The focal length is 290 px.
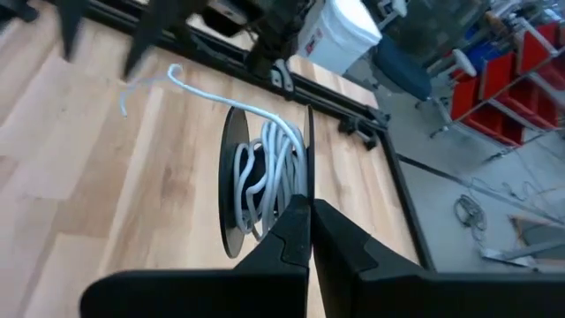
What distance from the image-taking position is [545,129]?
2.840 meters

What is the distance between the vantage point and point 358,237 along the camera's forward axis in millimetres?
73

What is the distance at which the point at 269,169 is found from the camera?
121mm

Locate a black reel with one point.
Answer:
(231, 189)

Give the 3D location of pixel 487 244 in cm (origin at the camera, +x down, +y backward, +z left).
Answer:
(68.3, -231.8, -167.2)

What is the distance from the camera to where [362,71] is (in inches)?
88.42

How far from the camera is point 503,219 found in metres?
2.722

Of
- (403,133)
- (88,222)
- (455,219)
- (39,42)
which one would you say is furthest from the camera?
(403,133)

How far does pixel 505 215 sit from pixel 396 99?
156.7 cm

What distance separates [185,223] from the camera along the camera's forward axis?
36.1cm

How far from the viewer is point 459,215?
2337 mm

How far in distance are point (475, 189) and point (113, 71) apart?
3.184 meters

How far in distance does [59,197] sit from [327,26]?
1.645 m

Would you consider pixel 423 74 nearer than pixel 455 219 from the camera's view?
Yes

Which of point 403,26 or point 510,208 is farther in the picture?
point 510,208

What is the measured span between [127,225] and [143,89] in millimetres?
217

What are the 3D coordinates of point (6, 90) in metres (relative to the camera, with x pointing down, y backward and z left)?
(-0.083, -0.334, 0.326)

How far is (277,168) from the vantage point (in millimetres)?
120
